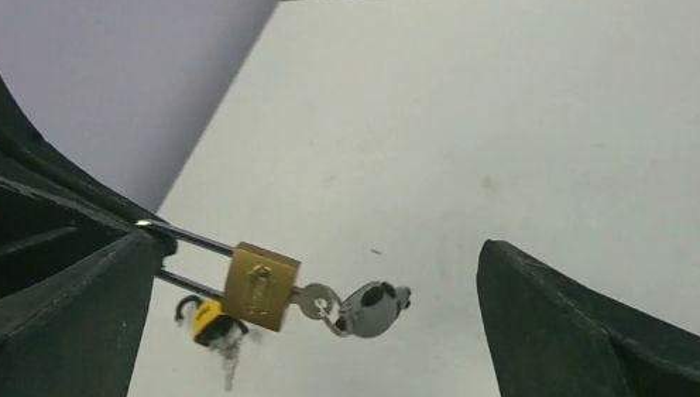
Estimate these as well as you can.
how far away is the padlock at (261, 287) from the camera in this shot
238 millimeters

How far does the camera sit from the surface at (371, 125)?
714 millimeters

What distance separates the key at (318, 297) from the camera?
241 millimeters

